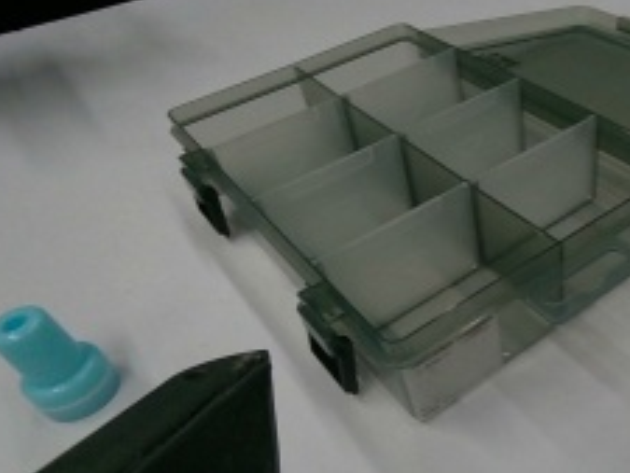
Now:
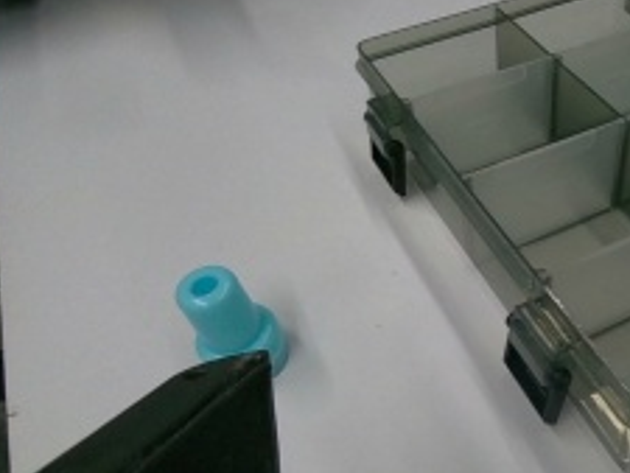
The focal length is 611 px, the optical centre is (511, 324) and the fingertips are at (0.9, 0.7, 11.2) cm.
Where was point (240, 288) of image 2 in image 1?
[54, 324]
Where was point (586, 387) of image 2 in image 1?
[359, 345]
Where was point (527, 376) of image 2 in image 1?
[322, 354]
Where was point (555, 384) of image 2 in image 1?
[339, 352]
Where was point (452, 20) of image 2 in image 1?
[255, 83]
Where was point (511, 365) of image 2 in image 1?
[315, 352]
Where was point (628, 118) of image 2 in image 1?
[400, 134]
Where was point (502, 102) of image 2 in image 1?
[304, 140]
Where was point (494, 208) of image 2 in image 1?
[282, 220]
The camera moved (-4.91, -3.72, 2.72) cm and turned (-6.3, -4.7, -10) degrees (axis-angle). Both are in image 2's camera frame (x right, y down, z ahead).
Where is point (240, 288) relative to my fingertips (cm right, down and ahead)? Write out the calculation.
Same point in image 1: (54, 324)
Lens distortion: small
Without the rotation = (54, 324) rotated by (6.3, 4.7, 10) degrees = (135, 187)
Shift in x = 135 - 240 = -105 px
Pixels from centre = 135 - 511 = -376 px
Depth = (focal length * move right - pixels from centre * move ahead) / shift = (611 * (-4.91) - (-376) * 2.72) / (-105) = (-3000.01 - (-1022.72)) / (-105) = -1977.29 / (-105) = 18.8 cm
Right of the camera = (x - centre x) * depth / focal length = (240 - 511) * 18.8 / 611 = -8.3 cm
Down from the camera = (y - centre y) * depth / focal length = (288 - 324) * 18.8 / 611 = -1.1 cm
Offset = (right, down, depth) - fingertips = (-8.3, -1.1, 18.8) - (0.9, 0.7, 11.2) = (-9.2, -1.8, 7.6) cm
Between the fingers? no
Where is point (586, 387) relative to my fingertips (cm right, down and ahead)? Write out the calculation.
Same point in image 1: (359, 345)
Lens distortion: small
Without the rotation = (359, 345) rotated by (6.3, 4.7, 10) degrees = (415, 256)
Shift in x = 415 - 586 = -171 px
Pixels from centre = 415 - 511 = -96 px
Depth = (focal length * move right - pixels from centre * move ahead) / shift = (611 * (-4.91) - (-96) * 2.72) / (-171) = (-3000.01 - (-261.12)) / (-171) = -2738.89 / (-171) = 16.0 cm
Right of the camera = (x - centre x) * depth / focal length = (586 - 511) * 16.0 / 611 = 2.0 cm
Down from the camera = (y - centre y) * depth / focal length = (387 - 324) * 16.0 / 611 = 1.6 cm
Offset = (right, down, depth) - fingertips = (2.0, 1.6, 16.0) - (0.9, 0.7, 11.2) = (1.1, 0.9, 4.8) cm
Between the fingers? no
